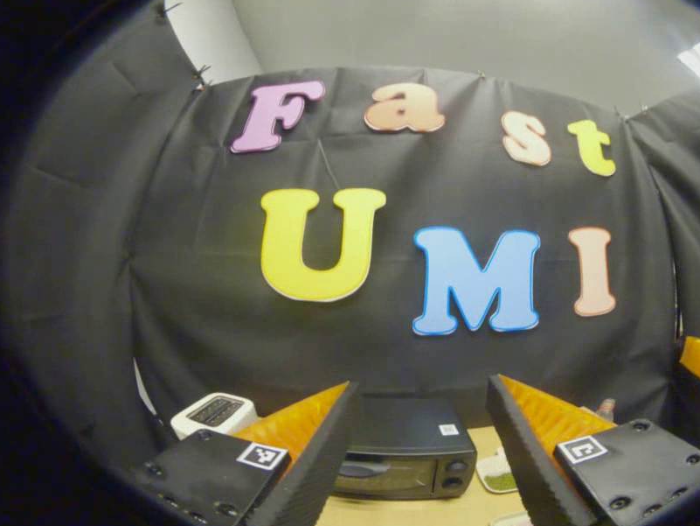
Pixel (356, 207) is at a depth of 0.749 meters.
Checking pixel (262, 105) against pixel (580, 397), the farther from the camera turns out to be pixel (262, 105).
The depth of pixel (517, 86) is 0.757 meters.
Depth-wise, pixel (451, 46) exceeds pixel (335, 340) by 0.686 meters.
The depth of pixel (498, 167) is 0.722 meters.
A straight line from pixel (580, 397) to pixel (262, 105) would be 1.632 meters long.
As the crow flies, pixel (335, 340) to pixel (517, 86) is 1.245 meters.
